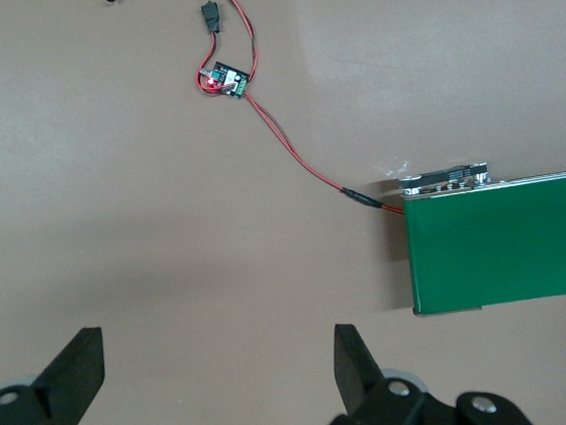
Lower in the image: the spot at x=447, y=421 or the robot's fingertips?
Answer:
the spot at x=447, y=421
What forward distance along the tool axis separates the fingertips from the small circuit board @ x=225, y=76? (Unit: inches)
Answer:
14.8
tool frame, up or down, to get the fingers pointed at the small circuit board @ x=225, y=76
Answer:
up
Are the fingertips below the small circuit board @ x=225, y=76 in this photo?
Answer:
yes
